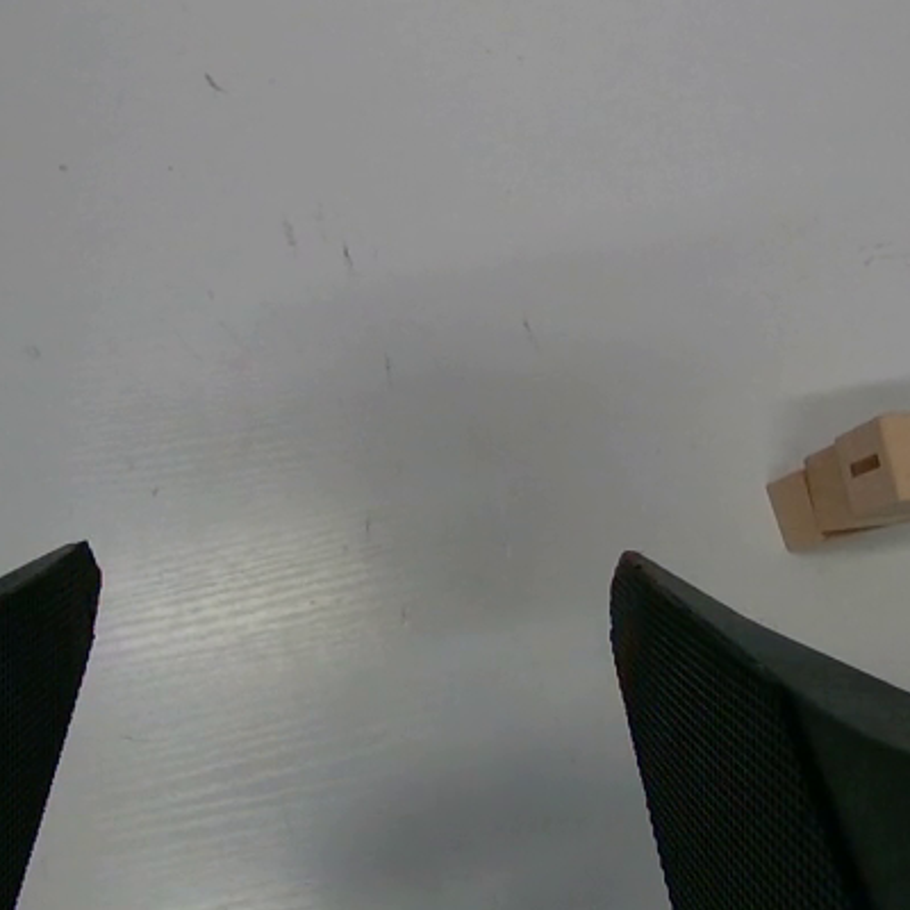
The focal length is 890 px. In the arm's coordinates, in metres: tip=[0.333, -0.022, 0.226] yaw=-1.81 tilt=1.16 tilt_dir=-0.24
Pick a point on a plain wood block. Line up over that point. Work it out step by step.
Plain wood block: pixel (788, 494)
Going straight down, the gripper lands at: (363, 647)
Error right in the picture ~ 0.172 m
Error up in the picture ~ 0.063 m
Picture right, in the arm's axes = (cos(yaw), sin(yaw)) = (cos(-1.81), sin(-1.81)) = (-0.237, -0.972)
Picture up, in the arm's axes = (-sin(yaw), cos(yaw)) = (0.972, -0.237)
Move = error right * picture right + error up * picture up = 0.172 * (-0.237, -0.972) + 0.063 * (0.972, -0.237) = (0.020, -0.182) m
Target = tip + move = (0.333, -0.022) + (0.020, -0.182) = (0.353, -0.204) m
Length of the move = sqrt(0.020**2 + (-0.182)**2) = 0.183 m
Lined up to begin with (within 0.02 m)? 0.183 >= 0.02, so no
